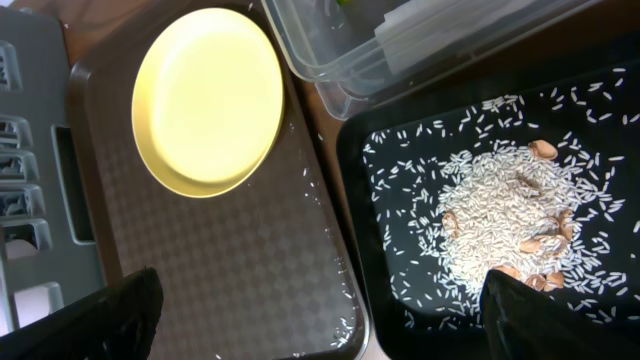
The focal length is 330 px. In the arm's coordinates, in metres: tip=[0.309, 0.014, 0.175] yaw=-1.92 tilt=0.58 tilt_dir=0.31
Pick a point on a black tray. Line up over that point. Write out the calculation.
Black tray: pixel (583, 68)
Going straight down, the gripper lands at: (402, 226)
Error right in the picture: about 0.120 m
Error up in the picture: about 0.112 m
Picture right, in the arm's axes = (cos(yaw), sin(yaw)) = (cos(-1.92), sin(-1.92)) = (-0.342, -0.940)
Picture up, in the arm's axes = (-sin(yaw), cos(yaw)) = (0.940, -0.342)
Move = error right * picture right + error up * picture up = 0.120 * (-0.342, -0.940) + 0.112 * (0.940, -0.342) = (0.064, -0.151) m
Goal = tip + move = (0.309, 0.014) + (0.064, -0.151) = (0.373, -0.137) m
Length of the move = sqrt(0.064^2 + (-0.151)^2) = 0.164 m
Lined up before the move (within 0.02 m)? 0.164 >= 0.02, so no
